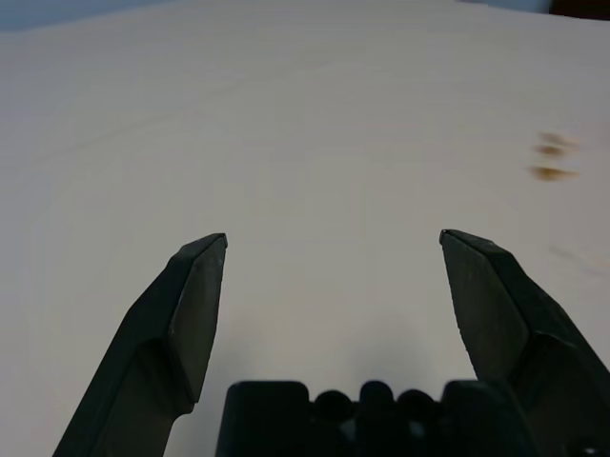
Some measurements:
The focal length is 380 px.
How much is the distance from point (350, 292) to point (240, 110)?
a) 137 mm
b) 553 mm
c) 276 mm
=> c
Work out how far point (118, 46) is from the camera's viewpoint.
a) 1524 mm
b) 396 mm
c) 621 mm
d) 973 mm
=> c
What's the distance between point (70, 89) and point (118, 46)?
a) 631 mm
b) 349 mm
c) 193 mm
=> c
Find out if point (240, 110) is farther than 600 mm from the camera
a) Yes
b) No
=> b
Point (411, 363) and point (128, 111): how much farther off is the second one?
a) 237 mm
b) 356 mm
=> a
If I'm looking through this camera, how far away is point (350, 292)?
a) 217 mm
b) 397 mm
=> a
